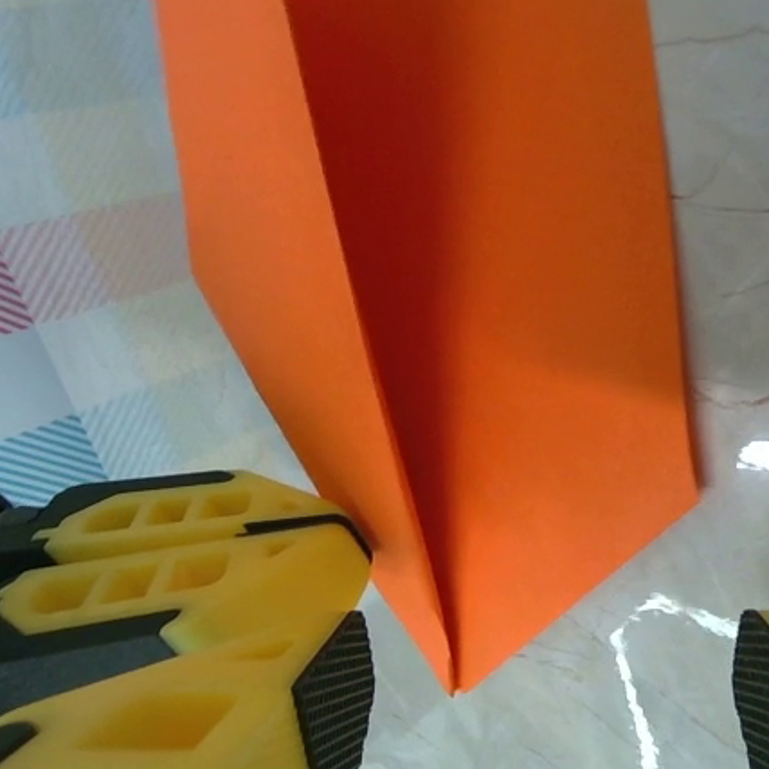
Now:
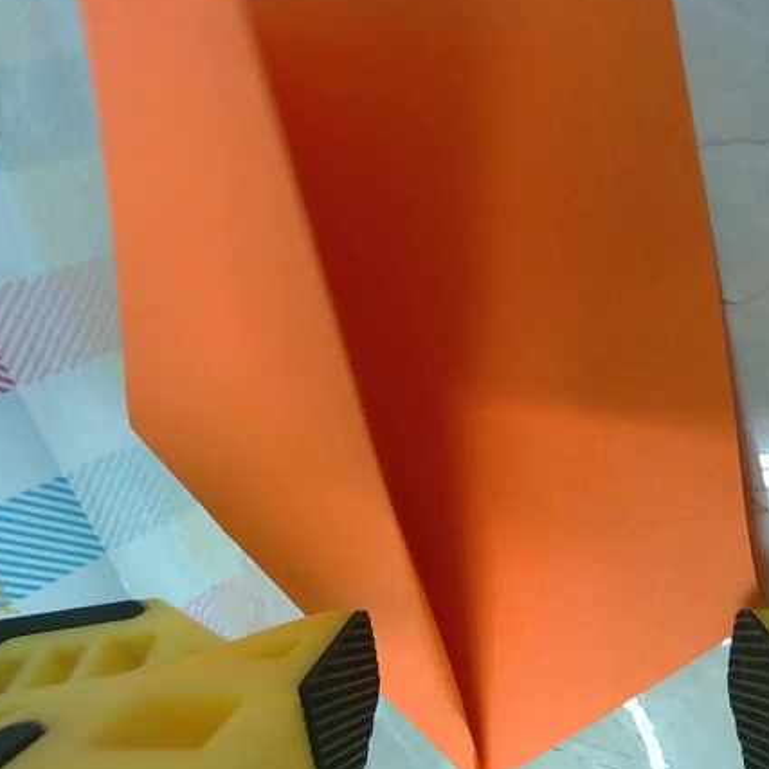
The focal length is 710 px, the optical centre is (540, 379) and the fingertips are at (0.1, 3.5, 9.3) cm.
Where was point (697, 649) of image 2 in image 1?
[645, 538]
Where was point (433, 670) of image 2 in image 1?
[418, 573]
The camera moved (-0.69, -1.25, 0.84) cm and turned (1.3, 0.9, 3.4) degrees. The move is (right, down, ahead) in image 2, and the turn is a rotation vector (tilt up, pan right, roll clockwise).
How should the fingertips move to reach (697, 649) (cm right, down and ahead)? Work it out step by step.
In image 1: (645, 538)
Lens distortion: small
Without the rotation = (645, 538) rotated by (-1.3, -0.9, -3.4) degrees = (644, 548)
Shift in y = 548 - 649 = -101 px
Pixels from centre = 548 - 379 = 169 px
Depth = (focal length * move down - pixels from centre * move ahead) / shift = (710 * (-1.25) - 169 * 0.84) / (-101) = (-887.5 - 141.96) / (-101) = -1029.46 / (-101) = 10.2 cm
Right of the camera = (x - centre x) * depth / focal length = (697 - 540) * 10.2 / 710 = 2.3 cm
Down from the camera = (y - centre y) * depth / focal length = (649 - 379) * 10.2 / 710 = 3.9 cm
From the fingertips = (right, down, depth) - fingertips = (2.3, 3.9, 10.2) - (0.1, 3.5, 9.3) = (2.2, 0.4, 0.9) cm
Between the fingers? maybe
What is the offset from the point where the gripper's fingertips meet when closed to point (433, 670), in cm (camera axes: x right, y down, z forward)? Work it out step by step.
In image 1: (418, 573)
Lens distortion: small
Without the rotation = (418, 573) rotated by (-1.3, -0.9, -3.4) degrees = (418, 598)
Shift in y = 598 - 670 = -72 px
Pixels from centre = 598 - 379 = 219 px
Depth = (focal length * move down - pixels from centre * move ahead) / shift = (710 * (-1.25) - 219 * 0.84) / (-72) = (-887.5 - 183.96) / (-72) = -1071.46 / (-72) = 14.9 cm
Right of the camera = (x - centre x) * depth / focal length = (433 - 540) * 14.9 / 710 = -2.2 cm
Down from the camera = (y - centre y) * depth / focal length = (670 - 379) * 14.9 / 710 = 6.1 cm
From the fingertips = (right, down, depth) - fingertips = (-2.2, 6.1, 14.9) - (0.1, 3.5, 9.3) = (-2.3, 2.6, 5.6) cm
Between the fingers? no
